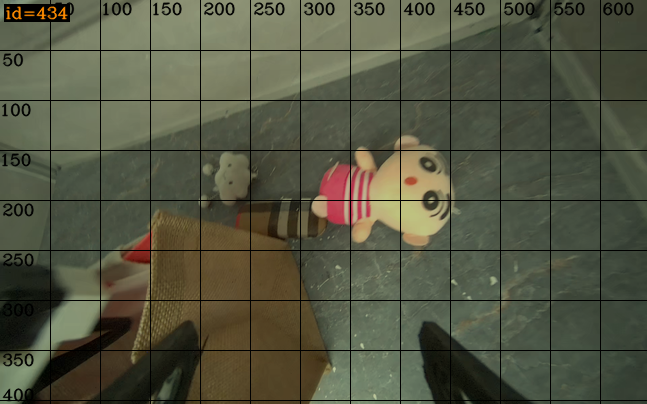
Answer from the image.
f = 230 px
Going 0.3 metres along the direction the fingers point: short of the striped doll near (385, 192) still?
No.
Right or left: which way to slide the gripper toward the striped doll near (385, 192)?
right
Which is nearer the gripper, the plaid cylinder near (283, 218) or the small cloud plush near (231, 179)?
plaid cylinder
